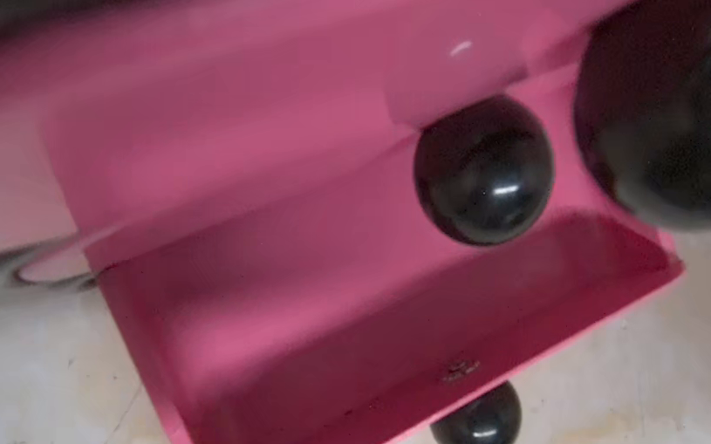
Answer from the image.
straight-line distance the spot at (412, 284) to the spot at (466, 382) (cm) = 4
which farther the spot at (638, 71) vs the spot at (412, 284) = spot at (412, 284)
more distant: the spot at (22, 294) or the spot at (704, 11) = spot at (22, 294)
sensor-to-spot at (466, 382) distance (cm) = 17
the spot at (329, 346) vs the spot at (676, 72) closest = spot at (676, 72)
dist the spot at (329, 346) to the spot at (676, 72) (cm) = 15
